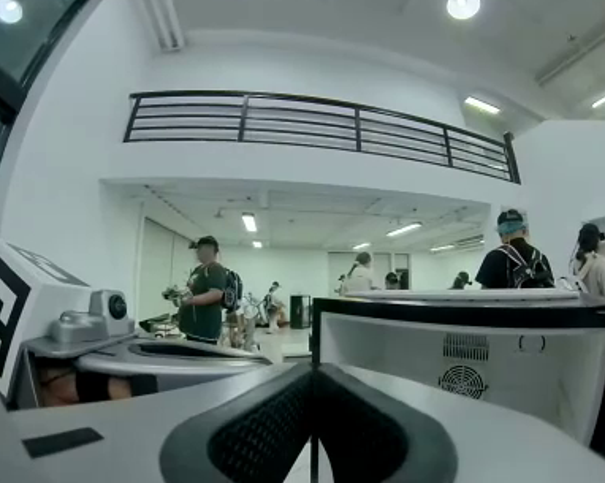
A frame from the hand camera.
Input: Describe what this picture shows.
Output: A wide-angle view past a gripper's dark fingers shows a bright white room with several people standing around equipment, below an upper level with a railing.
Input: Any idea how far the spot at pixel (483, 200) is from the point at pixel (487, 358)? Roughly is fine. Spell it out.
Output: Three hundred fifty-six centimetres.
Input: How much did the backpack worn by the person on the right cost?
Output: Can't tell from the photo.
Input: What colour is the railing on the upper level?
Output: The railing is black.
